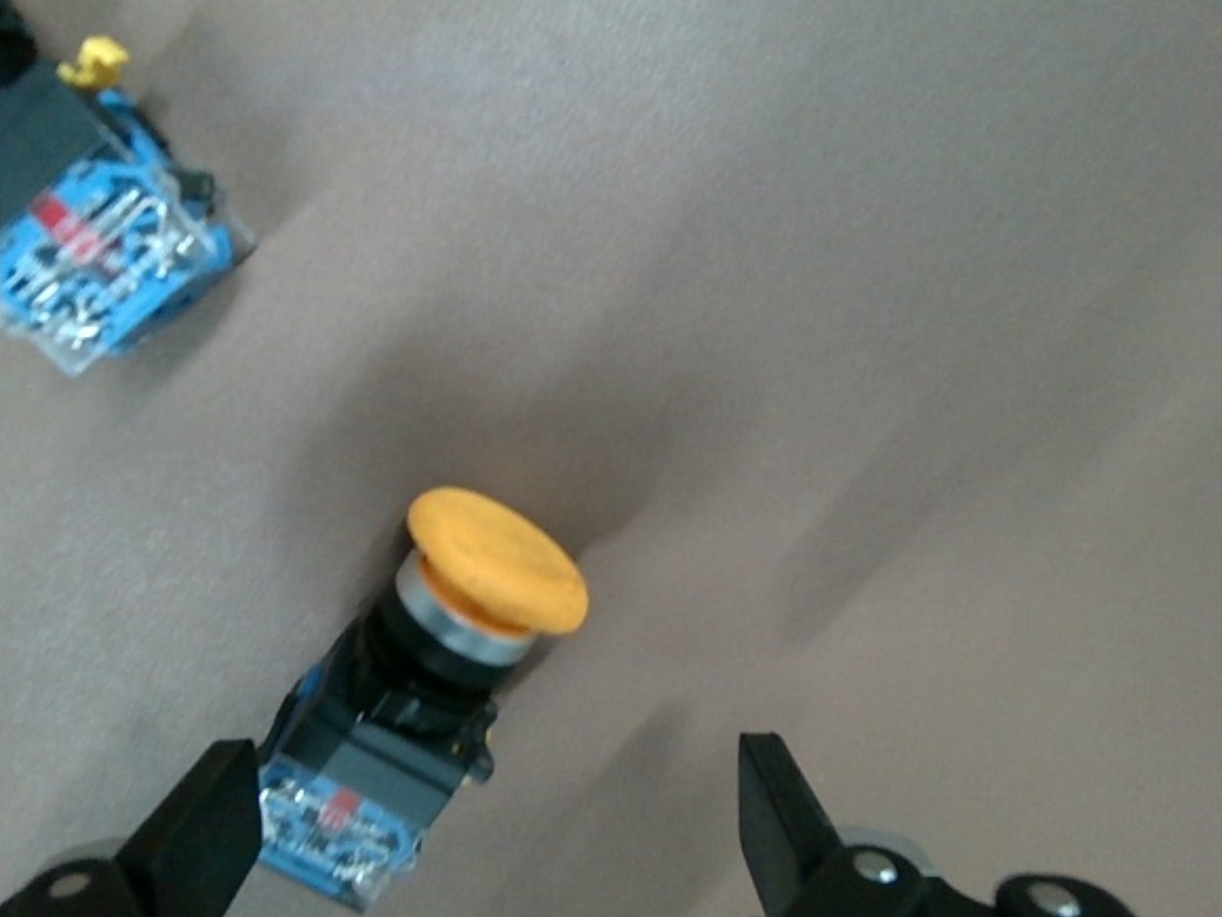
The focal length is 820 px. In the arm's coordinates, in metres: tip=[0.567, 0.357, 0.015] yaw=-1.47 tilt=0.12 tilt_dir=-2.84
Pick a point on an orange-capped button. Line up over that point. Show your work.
Orange-capped button: pixel (445, 665)
Where the gripper would land: (499, 751)
Error right in the image ≈ -0.008 m
Error up in the image ≈ 0.026 m
Image right, in the arm's axes = (cos(yaw), sin(yaw)) = (cos(-1.47), sin(-1.47)) = (0.101, -0.995)
Image up, in the arm's axes = (-sin(yaw), cos(yaw)) = (0.995, 0.101)
Move = error right × image right + error up × image up = -0.008 × (0.101, -0.995) + 0.026 × (0.995, 0.101) = (0.025, 0.011) m
Goal = tip + move = (0.567, 0.357) + (0.025, 0.011) = (0.592, 0.368) m
Length of the move = √(0.025² + 0.011²) = 0.027 m
Lined up to begin with (within 0.02 m)? 0.027 ≥ 0.02, so no
